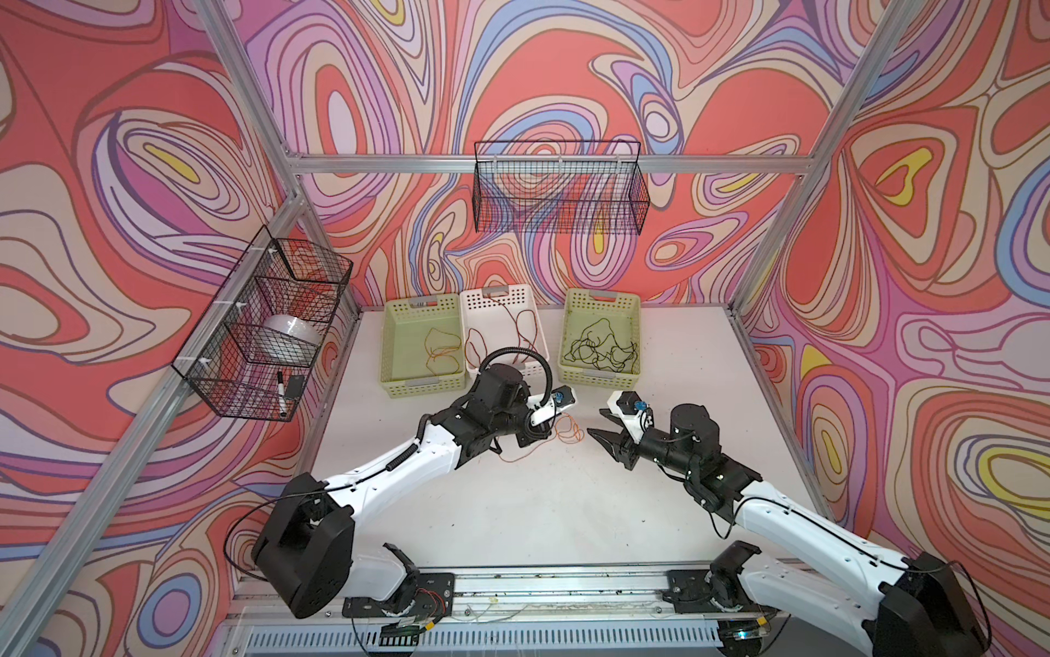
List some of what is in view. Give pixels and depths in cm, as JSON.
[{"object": "orange cable", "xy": [444, 355], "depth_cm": 109.7}]
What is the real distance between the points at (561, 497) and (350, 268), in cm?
68.2
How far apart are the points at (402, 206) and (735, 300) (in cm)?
102.9
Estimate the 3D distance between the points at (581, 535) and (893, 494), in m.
0.580
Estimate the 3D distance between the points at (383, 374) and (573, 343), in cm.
51.5
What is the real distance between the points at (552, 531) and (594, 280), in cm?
71.7
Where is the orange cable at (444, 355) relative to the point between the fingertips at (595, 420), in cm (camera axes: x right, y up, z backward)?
-36.1, 11.9, -31.5
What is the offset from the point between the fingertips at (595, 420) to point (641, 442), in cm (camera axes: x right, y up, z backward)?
6.6, -2.2, 8.7
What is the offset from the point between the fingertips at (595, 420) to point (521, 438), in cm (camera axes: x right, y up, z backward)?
-14.3, -2.6, 4.3
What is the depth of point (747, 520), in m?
0.559
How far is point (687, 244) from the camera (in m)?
1.139
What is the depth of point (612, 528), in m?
0.832
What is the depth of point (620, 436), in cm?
70.0
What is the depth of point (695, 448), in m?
0.612
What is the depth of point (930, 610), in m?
0.444
